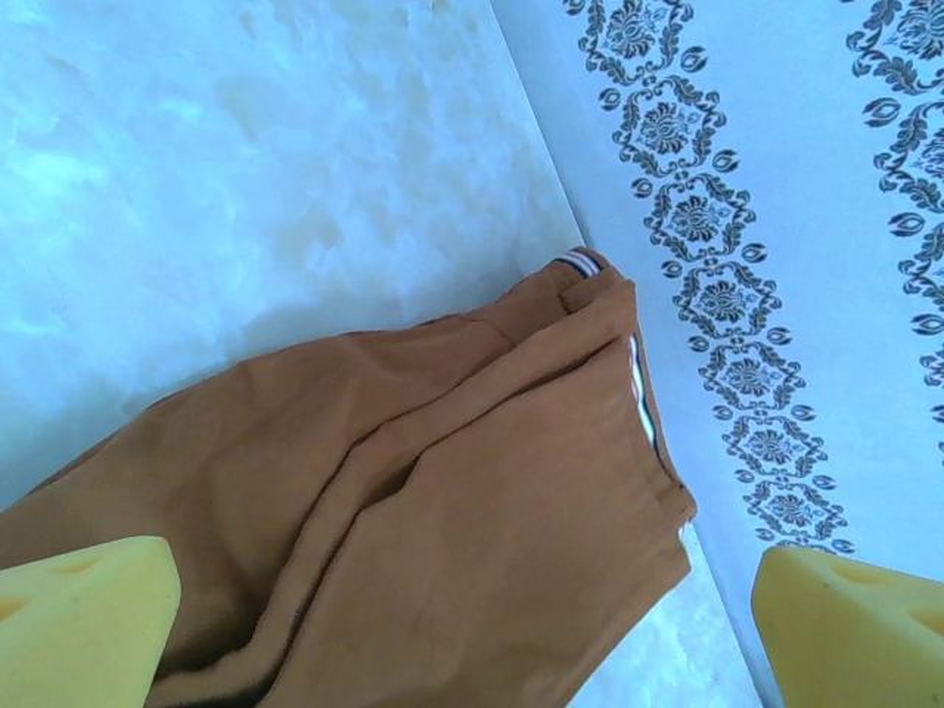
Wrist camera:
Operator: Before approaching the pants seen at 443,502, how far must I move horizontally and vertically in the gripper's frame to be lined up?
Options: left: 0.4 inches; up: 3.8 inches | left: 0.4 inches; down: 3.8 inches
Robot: left: 0.4 inches; down: 3.8 inches
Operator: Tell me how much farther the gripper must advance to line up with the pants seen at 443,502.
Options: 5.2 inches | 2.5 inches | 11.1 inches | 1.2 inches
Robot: 5.2 inches
